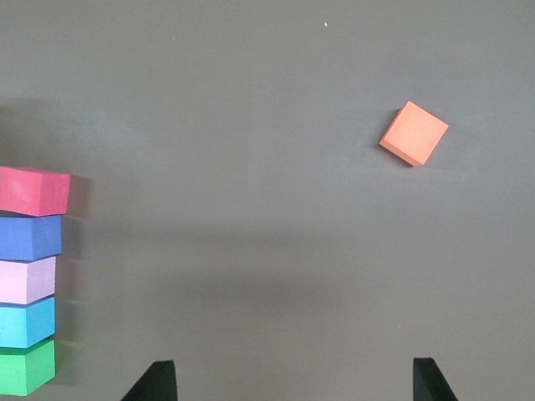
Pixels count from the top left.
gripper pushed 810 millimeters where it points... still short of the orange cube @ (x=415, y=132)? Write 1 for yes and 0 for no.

0

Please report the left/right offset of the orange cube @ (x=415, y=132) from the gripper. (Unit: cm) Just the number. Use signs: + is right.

+13.5

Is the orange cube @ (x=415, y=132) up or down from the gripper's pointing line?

up

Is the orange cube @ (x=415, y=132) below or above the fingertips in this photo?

above

